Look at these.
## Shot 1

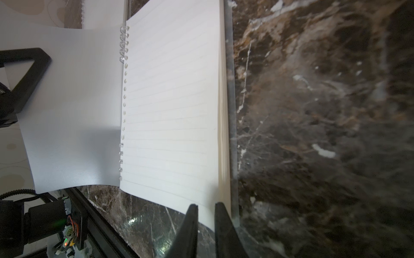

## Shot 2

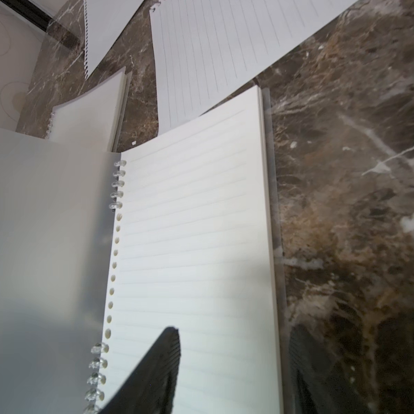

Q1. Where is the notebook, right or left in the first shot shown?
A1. Left

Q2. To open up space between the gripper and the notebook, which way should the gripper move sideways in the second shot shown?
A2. Right

